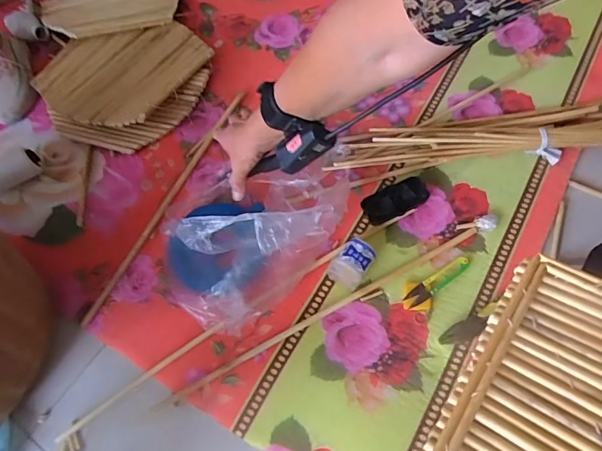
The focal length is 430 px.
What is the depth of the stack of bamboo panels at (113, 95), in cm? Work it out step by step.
Opposite edges: (34, 79), (209, 79)
True size ≈ 34.7 cm
Apparent size = 209 - 34 = 175 px
Depth = focal length · true size / apparent size = 430 · 34.7 / 175 = 85.3 cm
